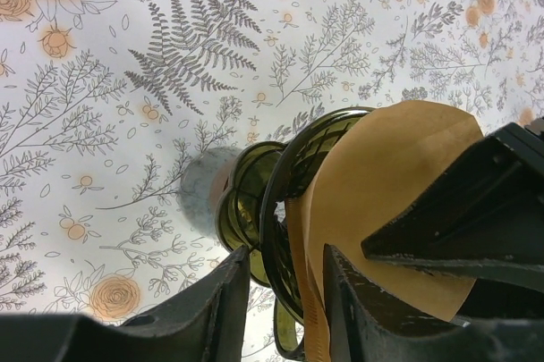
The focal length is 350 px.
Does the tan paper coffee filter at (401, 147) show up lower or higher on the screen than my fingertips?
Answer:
higher
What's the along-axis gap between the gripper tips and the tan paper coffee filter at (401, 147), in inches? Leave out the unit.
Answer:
1.6
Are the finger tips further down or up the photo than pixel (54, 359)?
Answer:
up
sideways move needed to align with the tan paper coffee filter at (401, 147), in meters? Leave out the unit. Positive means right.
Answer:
0.052
